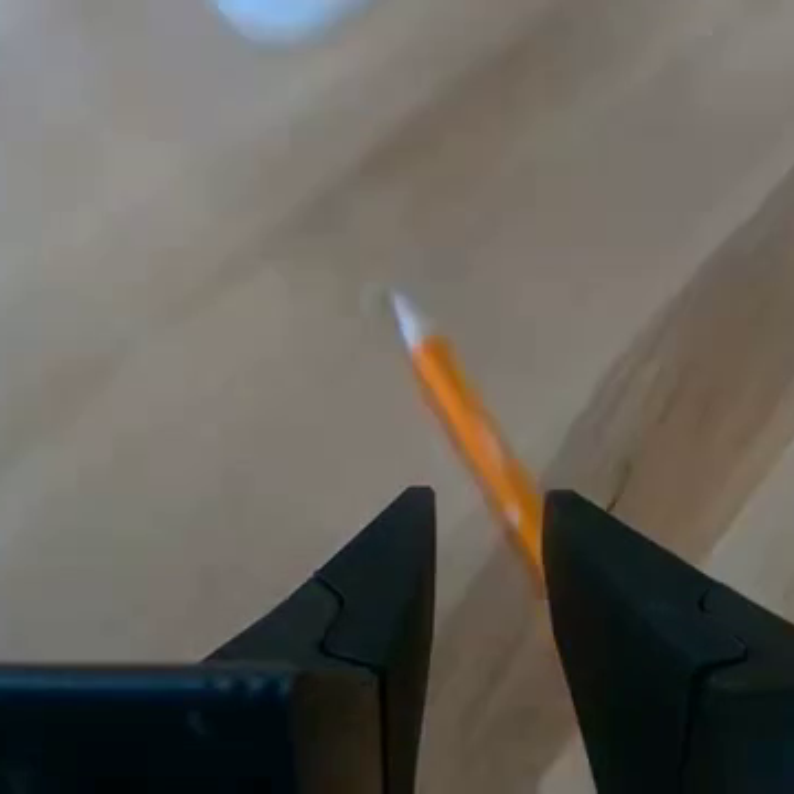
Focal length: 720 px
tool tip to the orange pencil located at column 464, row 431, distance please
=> 0.038 m from the fingertips.
